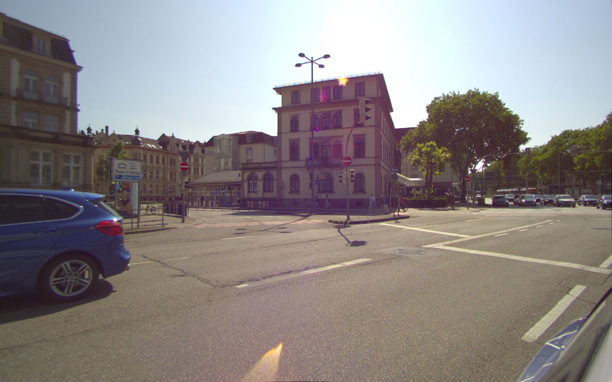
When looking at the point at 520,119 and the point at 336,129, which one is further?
the point at 520,119

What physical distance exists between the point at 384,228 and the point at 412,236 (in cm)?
300

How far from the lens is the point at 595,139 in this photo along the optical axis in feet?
246

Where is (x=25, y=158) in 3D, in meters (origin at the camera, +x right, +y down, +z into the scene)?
(-23.05, -2.30, 26.41)

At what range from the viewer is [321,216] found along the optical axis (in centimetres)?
2285

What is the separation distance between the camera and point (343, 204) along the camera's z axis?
39.6 meters

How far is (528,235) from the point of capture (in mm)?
10846

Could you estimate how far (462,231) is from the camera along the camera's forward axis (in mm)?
12487

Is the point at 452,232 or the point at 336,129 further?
the point at 336,129

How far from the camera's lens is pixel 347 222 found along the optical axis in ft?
57.6

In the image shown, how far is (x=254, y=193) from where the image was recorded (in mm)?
45198

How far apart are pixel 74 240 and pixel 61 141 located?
31008 millimetres

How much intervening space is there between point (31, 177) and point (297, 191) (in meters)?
27.2

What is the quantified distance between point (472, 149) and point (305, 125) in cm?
3187

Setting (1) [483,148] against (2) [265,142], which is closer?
(1) [483,148]

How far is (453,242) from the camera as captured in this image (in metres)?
9.45

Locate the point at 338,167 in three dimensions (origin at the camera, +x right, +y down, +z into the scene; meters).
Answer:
(4.58, -2.41, 39.99)

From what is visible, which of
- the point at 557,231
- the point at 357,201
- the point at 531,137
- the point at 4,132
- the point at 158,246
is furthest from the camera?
the point at 531,137

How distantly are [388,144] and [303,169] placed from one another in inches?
641

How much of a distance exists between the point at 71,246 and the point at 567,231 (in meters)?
15.2

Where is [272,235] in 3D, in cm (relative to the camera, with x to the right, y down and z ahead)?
(-117, 183, 1253)

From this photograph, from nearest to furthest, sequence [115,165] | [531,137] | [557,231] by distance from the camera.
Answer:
1. [557,231]
2. [115,165]
3. [531,137]

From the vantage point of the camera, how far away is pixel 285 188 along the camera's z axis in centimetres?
4257
